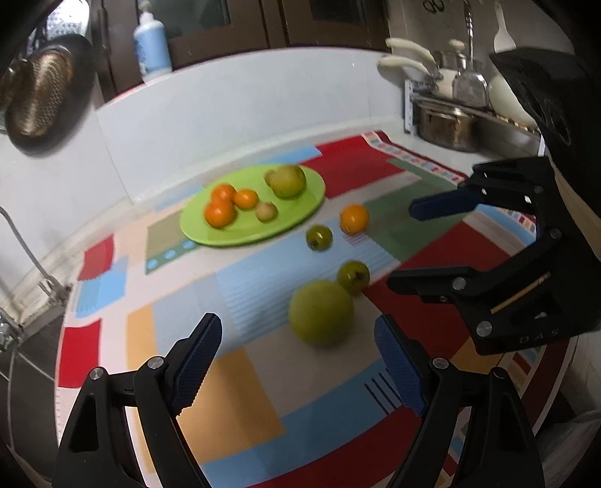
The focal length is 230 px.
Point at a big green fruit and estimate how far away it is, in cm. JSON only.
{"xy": [322, 309], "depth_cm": 14.8}
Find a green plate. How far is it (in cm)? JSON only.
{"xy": [245, 229], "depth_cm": 28.2}
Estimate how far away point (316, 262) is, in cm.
23.5
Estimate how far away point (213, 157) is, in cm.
39.6
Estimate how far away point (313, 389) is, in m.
0.144
